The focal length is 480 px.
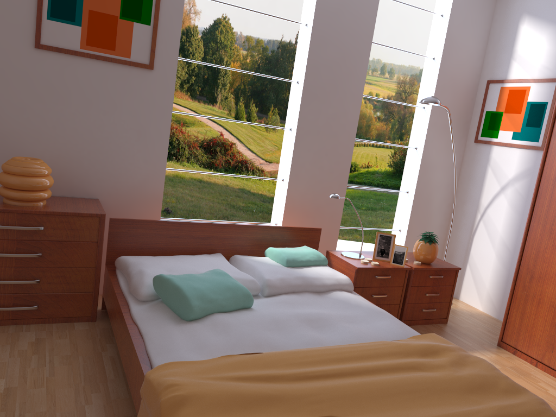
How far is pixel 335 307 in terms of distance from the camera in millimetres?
2634

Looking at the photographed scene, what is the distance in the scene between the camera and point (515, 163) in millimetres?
3714

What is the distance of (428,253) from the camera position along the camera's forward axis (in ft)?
11.0

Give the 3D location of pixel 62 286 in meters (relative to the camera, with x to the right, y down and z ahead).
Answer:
(-1.16, 0.42, 2.58)

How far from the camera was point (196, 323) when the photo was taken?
2.11m

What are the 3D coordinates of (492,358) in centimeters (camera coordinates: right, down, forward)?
(134, 94, 301)

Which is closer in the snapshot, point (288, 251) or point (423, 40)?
point (288, 251)

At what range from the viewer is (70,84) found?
2752mm

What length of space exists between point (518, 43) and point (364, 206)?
2639mm

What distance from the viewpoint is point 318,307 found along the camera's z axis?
2593 millimetres

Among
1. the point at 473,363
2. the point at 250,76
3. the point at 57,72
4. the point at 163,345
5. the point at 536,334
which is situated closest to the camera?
the point at 163,345

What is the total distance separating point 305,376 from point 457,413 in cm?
54

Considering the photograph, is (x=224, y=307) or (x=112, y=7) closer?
(x=224, y=307)

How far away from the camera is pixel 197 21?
5009mm

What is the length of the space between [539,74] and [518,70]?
0.62 ft

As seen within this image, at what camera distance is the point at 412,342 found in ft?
7.21

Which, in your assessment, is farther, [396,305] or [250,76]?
[250,76]

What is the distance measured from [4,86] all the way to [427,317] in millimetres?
3030

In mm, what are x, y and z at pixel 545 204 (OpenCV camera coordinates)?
(1658, -25, 2986)

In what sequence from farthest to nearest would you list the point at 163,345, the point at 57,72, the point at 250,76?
the point at 250,76
the point at 57,72
the point at 163,345

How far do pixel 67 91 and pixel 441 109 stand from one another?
2.82 m

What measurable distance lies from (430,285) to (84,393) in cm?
231

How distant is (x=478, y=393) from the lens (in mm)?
1856
